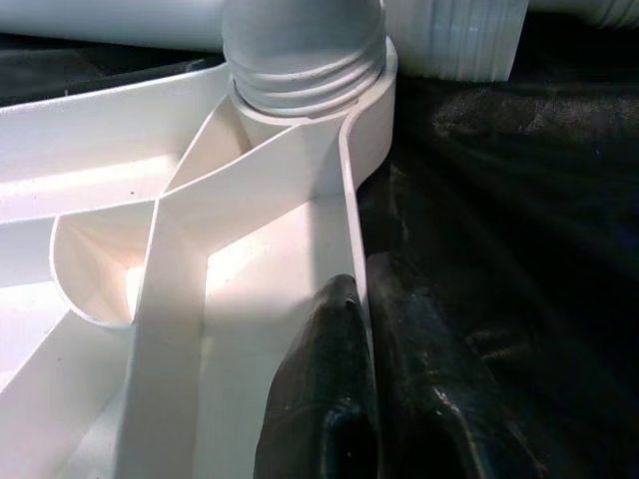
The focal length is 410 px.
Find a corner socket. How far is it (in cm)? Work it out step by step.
Position in the image: (305, 95)
Edge pixels: (226, 58), (384, 58)
Span in the image = 384 - 226 = 158 px
Physical span ≈ 5.1 cm
Depth = focal length * physical span / span in the image = 410 * 5.1 / 158 = 13.2 cm
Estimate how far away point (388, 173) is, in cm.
15.6
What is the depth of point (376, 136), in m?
0.14
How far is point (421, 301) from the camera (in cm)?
7.2
